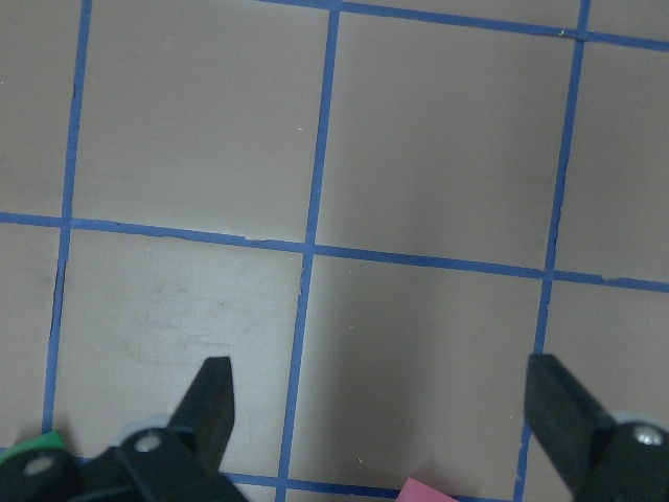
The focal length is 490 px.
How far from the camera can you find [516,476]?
1.611ft

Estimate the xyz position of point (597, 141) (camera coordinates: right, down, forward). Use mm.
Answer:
(250, -105, 479)

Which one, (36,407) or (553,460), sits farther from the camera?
(36,407)

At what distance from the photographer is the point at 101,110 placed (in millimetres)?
471

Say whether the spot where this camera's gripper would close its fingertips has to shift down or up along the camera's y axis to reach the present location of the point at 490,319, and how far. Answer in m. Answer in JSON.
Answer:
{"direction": "down", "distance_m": 0.031}

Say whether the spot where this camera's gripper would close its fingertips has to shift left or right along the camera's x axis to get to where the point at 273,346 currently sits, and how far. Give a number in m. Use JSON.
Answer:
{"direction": "left", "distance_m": 0.080}

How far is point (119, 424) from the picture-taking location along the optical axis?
1.587ft

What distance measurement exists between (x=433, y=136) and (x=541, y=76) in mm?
121

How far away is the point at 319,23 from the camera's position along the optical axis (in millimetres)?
470

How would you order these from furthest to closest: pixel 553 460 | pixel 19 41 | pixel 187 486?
1. pixel 19 41
2. pixel 553 460
3. pixel 187 486

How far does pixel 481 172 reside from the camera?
478 millimetres

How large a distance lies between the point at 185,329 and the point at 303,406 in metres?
0.139

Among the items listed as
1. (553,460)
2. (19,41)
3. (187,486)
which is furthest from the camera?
(19,41)

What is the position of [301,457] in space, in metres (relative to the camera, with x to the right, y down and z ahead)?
(-0.041, 0.208, 0.488)

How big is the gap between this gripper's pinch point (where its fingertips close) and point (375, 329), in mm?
328

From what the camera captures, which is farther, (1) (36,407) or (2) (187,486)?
(1) (36,407)

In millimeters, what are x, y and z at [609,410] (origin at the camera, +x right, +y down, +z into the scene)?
(269, 162, 490)

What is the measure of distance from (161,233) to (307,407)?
0.733ft

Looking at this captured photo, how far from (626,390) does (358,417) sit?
0.890ft

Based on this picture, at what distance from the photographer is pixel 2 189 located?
0.472m

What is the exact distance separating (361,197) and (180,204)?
17.6 centimetres

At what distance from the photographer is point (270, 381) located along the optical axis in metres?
0.484

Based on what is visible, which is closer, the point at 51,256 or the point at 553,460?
the point at 553,460

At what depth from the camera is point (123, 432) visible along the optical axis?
1.585ft

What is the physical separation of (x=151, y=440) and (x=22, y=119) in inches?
19.20

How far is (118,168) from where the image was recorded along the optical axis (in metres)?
0.473

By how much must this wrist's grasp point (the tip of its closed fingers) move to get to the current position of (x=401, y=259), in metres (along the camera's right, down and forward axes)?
(0.047, -0.028, 0.322)
